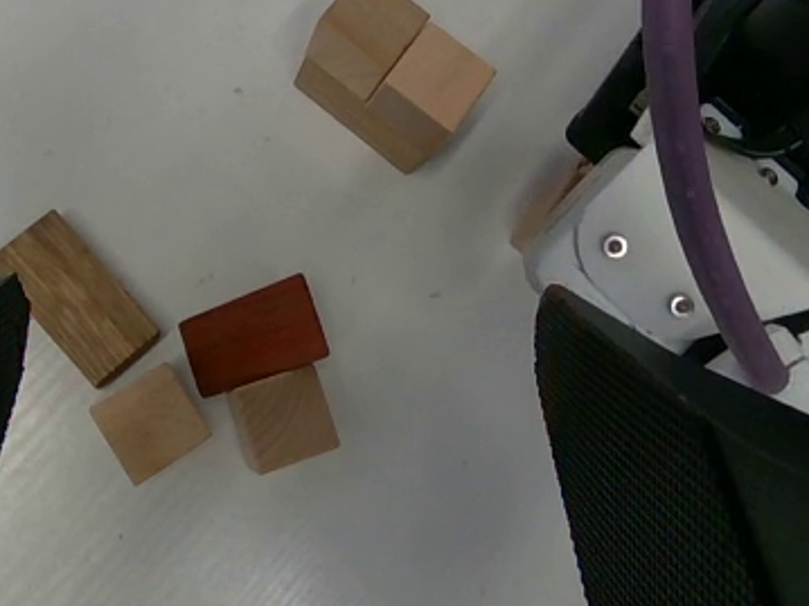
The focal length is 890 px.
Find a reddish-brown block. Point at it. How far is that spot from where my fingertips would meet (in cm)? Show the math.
Where the fingertips would meet: pixel (274, 299), depth ~ 14.9 cm
Reddish-brown block: pixel (264, 334), depth ~ 30.5 cm
Ahead = object depth - fingertip depth = 30.5 - 14.9 = 15.6 cm
Right of the fingertips ~ -1.0 cm
Down from the fingertips ~ 3.1 cm
Total distance = sqrt(ahead**2 + right**2 + down**2) = sqrt(15.6**2 + (-1.0)**2 + 3.1**2) = 15.9 cm
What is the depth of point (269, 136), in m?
0.352
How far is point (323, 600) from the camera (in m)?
0.313
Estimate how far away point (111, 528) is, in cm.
30.6
